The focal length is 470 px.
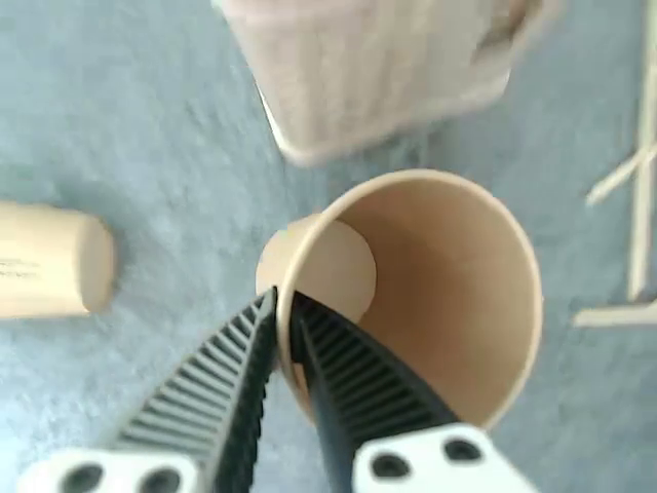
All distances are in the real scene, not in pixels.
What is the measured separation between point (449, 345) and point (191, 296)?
0.517 ft

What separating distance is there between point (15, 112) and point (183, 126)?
0.106 m

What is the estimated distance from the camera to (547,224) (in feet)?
0.854

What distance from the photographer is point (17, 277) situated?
23.7 cm

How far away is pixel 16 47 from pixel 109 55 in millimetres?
62

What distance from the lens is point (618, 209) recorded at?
10.24 inches

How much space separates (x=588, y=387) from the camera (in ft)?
0.842

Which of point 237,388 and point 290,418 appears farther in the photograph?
point 290,418

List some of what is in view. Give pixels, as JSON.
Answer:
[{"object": "tan paper cup", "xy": [411, 298]}]

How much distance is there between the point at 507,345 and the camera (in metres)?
0.147

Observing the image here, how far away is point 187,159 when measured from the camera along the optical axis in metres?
0.279

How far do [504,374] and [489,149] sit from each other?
15.7cm

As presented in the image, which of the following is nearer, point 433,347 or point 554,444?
point 433,347

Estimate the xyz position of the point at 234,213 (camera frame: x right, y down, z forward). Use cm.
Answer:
(-4.9, -1.7, 27.3)

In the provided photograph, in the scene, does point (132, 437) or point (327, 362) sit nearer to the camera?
point (132, 437)

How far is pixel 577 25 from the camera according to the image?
0.864 feet

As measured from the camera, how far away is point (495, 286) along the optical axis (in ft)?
0.508

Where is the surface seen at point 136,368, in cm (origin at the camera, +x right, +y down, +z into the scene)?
(-10.4, 7.2, 26.7)
